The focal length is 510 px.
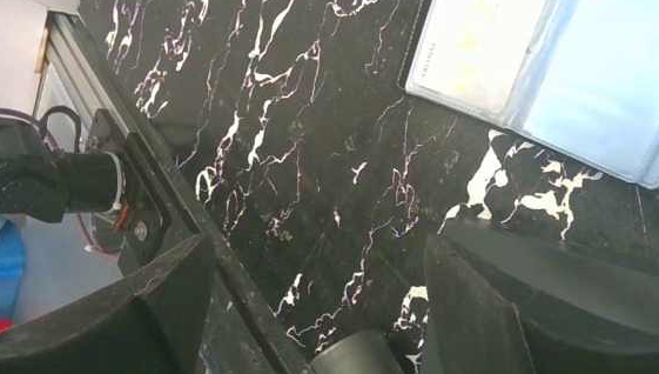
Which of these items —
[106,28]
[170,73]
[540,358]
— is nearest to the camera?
[540,358]

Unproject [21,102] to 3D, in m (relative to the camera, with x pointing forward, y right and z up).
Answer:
(0.751, -0.461, 0.126)

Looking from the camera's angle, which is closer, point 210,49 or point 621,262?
point 621,262

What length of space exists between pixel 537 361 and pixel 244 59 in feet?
1.173

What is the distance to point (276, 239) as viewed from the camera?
0.370m

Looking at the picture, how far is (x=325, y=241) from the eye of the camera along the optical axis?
1.100 ft

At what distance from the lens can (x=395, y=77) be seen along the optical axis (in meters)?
0.295

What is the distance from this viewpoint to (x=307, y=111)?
1.133 ft

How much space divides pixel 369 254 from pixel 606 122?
0.500 ft

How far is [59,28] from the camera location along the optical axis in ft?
2.265

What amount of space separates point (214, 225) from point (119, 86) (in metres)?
0.234

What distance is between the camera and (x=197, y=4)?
1.444 feet

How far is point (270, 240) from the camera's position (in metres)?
0.376

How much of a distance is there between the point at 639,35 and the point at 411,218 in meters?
0.140

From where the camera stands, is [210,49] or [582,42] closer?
[582,42]

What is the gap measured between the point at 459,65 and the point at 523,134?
0.163 feet

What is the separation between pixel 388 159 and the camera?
0.982ft

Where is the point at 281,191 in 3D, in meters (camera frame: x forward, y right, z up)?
(0.366, -0.035, -0.003)

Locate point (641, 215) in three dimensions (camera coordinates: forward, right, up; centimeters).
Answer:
(20.8, 12.8, -1.2)

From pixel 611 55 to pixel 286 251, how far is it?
0.237 metres

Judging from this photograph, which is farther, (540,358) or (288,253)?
(288,253)

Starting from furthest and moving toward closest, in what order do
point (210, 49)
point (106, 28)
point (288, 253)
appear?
1. point (106, 28)
2. point (210, 49)
3. point (288, 253)

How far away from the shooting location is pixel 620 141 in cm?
20.0
